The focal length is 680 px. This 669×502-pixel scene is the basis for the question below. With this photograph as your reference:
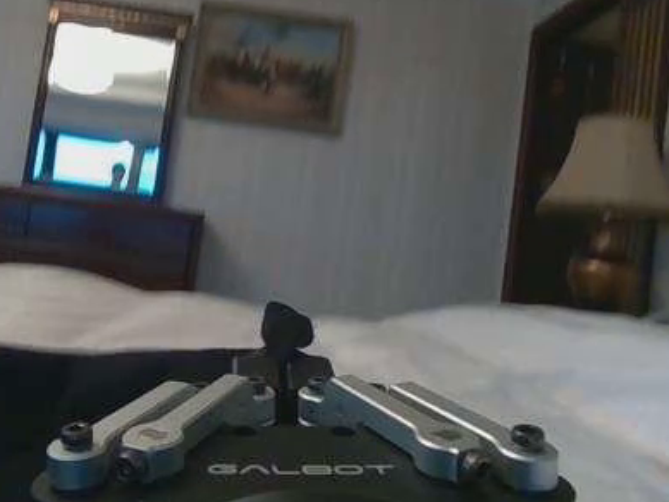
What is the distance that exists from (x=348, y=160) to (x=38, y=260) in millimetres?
1587

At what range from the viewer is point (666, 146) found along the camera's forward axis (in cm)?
243.6

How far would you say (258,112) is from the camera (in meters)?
3.384

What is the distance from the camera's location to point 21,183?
10.313ft

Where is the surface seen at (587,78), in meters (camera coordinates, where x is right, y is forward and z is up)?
(1.188, 3.333, 0.827)

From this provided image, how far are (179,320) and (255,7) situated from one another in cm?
283.0

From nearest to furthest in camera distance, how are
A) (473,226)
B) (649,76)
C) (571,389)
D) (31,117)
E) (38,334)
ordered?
(38,334) → (571,389) → (649,76) → (31,117) → (473,226)

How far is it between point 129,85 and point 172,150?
39.2 cm

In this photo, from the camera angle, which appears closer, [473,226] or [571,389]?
[571,389]

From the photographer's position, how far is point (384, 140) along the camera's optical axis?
349.9cm

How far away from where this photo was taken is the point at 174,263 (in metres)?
2.851

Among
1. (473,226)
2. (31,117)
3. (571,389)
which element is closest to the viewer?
(571,389)

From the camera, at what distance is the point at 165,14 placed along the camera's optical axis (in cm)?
325.1

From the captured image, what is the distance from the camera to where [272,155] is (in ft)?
11.156

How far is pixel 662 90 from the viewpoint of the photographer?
2.481m

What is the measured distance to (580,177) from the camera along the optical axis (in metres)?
2.280

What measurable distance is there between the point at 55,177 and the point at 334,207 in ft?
4.599

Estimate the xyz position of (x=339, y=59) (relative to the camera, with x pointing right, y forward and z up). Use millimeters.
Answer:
(22, 3456, 988)

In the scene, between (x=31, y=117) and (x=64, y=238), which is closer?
(x=64, y=238)

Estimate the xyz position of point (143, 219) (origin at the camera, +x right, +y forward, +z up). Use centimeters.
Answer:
(-82.2, 282.7, 13.6)

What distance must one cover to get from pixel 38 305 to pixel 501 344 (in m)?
0.610

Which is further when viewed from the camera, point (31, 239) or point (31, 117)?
point (31, 117)

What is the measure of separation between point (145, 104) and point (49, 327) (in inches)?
110.48
